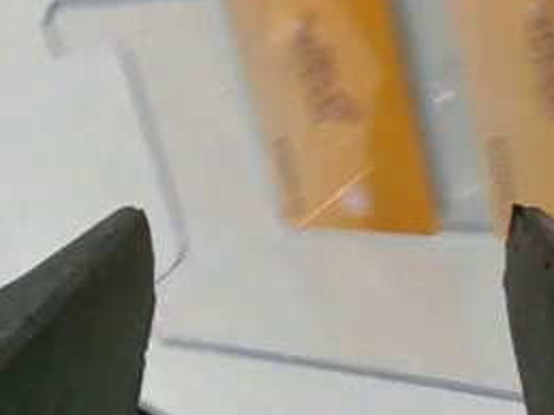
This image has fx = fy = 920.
Operator: Is point x=401, y=95 or is point x=73, y=80 the farther one from the camera?
Robot: point x=73, y=80
Operator: distance camera point x=403, y=90
Report lengths in inches. Roughly is fine.
Robot: 10
Operator: Please tell me the depth of point x=202, y=60 as seen from the camera. Report lengths in inches. Roughly is fine.
Robot: 11
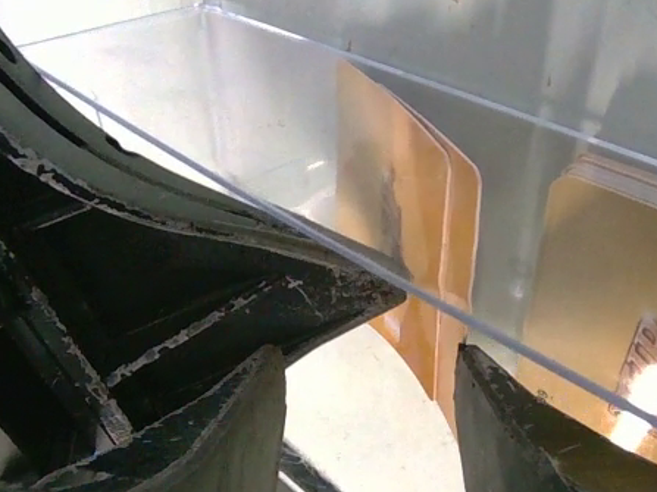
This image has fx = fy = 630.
Operator: Is point x=303, y=257 or is point x=472, y=366 the farther one from the camera?
Robot: point x=303, y=257
Operator: distance camera point x=451, y=8
Report lengths in inches. Roughly is fine.
Robot: 6
Operator: Please tell me the depth of point x=59, y=410 as seen from the camera. Report lengths in inches. Roughly is fine.
Robot: 6
